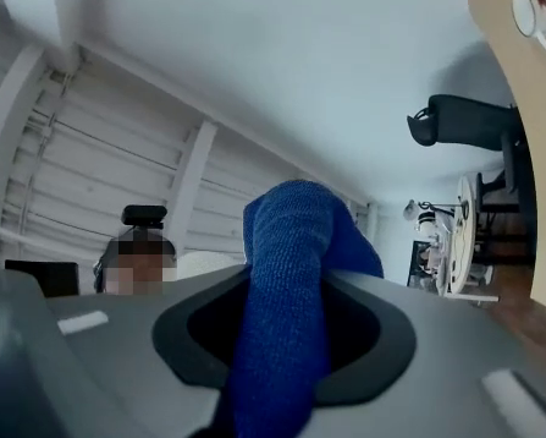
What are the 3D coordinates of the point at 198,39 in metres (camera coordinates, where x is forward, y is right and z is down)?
(0.696, -0.453, -0.959)

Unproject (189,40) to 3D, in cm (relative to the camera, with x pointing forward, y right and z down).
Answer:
(70.6, -51.3, -97.0)

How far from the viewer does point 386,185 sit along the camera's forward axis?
8.546 feet

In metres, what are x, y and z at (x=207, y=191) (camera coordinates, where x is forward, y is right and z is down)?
(1.934, -0.712, -0.277)

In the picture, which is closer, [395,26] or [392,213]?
[395,26]

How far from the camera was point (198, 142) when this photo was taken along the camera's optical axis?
4.891 feet

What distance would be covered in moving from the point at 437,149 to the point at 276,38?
5.354 ft

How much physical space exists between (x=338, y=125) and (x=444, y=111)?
2.739 feet

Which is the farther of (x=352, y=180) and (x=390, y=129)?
(x=352, y=180)

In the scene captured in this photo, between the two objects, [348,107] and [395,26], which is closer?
[395,26]

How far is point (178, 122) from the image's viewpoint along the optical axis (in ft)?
5.080

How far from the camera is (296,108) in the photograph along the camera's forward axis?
47.67 inches

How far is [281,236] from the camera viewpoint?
99 millimetres

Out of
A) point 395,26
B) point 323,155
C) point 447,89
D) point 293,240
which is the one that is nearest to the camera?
point 293,240

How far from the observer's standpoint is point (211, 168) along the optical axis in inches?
74.93

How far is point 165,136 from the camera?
1512 mm

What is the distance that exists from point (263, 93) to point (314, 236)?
4.425 ft

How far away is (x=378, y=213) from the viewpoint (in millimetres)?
4089

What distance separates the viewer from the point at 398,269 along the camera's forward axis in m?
3.677

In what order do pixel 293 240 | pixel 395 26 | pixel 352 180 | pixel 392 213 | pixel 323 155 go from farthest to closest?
pixel 392 213 → pixel 352 180 → pixel 323 155 → pixel 395 26 → pixel 293 240

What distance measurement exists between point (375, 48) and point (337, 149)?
3.983ft

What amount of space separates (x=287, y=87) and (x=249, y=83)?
0.268 metres

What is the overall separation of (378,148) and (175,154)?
6.488 feet
